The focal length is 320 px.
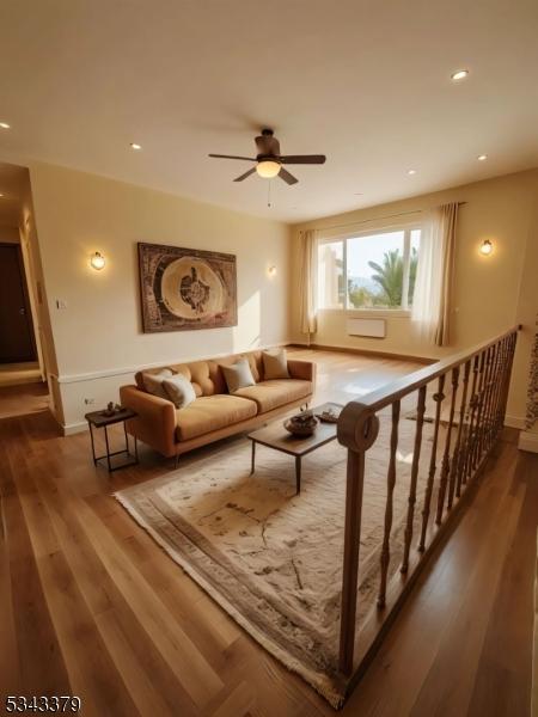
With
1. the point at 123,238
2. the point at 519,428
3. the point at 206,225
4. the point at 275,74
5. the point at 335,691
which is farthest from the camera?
the point at 206,225

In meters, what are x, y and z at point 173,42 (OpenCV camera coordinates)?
(-0.60, -2.00, 2.00)

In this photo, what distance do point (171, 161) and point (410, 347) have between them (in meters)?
5.06

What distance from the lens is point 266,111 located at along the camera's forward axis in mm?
2760

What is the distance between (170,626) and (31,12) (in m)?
3.26

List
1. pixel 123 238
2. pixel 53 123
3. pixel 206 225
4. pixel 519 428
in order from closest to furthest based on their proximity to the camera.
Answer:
pixel 53 123, pixel 519 428, pixel 123 238, pixel 206 225

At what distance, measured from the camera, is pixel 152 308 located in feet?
15.0

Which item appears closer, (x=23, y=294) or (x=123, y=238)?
(x=123, y=238)

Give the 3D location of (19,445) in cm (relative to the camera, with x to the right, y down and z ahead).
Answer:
(-262, 91, 331)

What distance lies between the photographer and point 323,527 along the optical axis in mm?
1998

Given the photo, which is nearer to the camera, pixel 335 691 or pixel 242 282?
pixel 335 691

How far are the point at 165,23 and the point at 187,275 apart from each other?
322 cm

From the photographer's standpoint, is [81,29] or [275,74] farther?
[275,74]

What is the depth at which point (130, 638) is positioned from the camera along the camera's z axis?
4.44ft

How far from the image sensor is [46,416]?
418 centimetres

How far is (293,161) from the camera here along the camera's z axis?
9.59 ft

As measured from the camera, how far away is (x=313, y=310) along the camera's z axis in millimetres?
7387

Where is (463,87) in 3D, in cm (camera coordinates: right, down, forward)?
(154, -215, 250)

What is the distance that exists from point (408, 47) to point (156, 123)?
211cm

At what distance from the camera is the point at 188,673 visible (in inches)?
48.3

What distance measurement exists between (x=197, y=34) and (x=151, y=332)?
340 cm

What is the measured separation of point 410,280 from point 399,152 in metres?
2.92

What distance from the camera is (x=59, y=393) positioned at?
3732 millimetres
